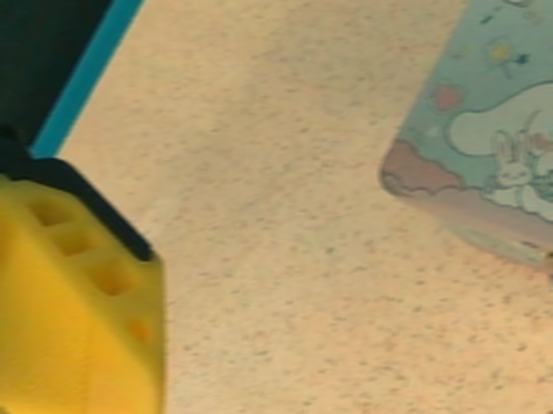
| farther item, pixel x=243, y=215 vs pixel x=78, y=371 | pixel x=243, y=215 |
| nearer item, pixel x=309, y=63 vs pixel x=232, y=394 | pixel x=232, y=394 |
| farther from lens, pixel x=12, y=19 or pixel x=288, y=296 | pixel x=12, y=19 |
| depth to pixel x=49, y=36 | 77.8 cm |
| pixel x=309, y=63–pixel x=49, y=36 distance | 36.8 cm |
